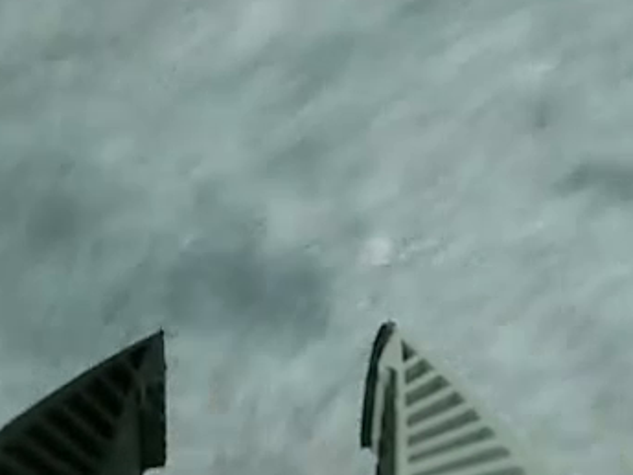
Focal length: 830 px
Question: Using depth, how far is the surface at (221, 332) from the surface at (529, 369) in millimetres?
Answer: 50 mm.

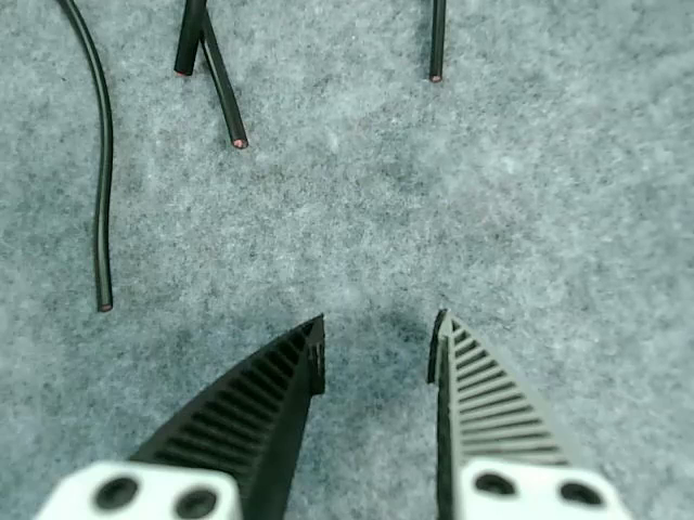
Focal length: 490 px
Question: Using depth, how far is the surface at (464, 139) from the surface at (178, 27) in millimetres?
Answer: 91 mm.

